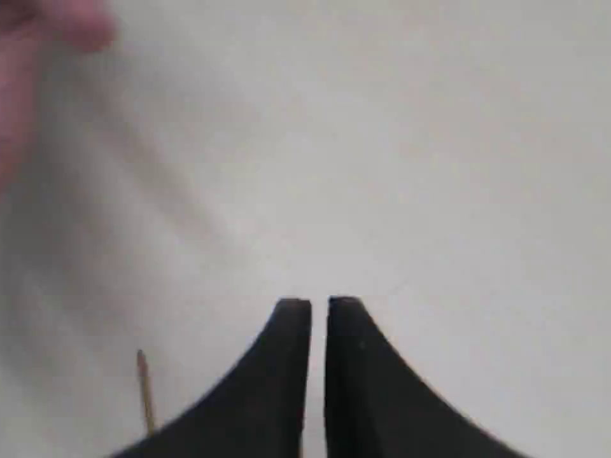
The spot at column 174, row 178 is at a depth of 341 mm.
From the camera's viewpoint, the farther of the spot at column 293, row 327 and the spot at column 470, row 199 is the spot at column 470, row 199.
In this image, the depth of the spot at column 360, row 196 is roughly 336 mm.
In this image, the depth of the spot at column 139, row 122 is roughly 351 mm.
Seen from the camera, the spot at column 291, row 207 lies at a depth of 335 mm.
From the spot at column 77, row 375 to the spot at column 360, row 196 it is 185 mm.
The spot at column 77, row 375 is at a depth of 310 mm.
